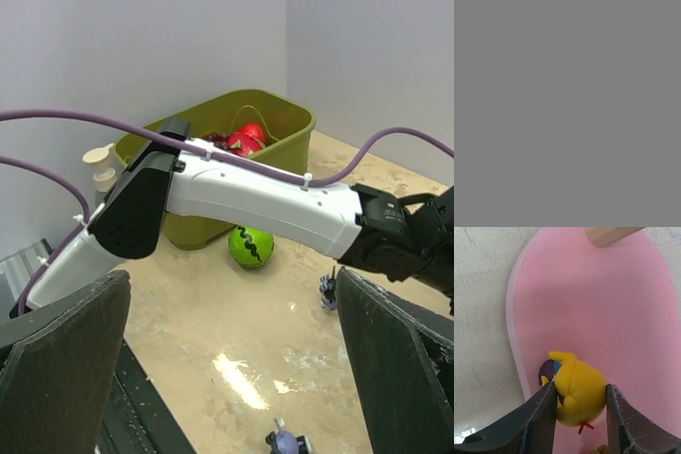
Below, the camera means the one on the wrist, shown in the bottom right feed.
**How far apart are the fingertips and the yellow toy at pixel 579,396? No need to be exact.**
13 millimeters

